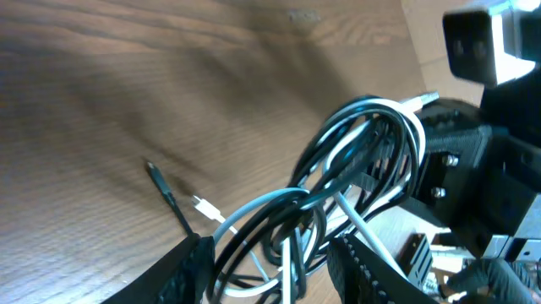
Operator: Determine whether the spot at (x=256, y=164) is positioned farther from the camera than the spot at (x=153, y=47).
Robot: yes
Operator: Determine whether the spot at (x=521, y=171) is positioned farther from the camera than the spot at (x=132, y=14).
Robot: no
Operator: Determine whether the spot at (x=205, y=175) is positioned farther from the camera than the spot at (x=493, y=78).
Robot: yes
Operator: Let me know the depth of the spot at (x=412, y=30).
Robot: 76.0 cm
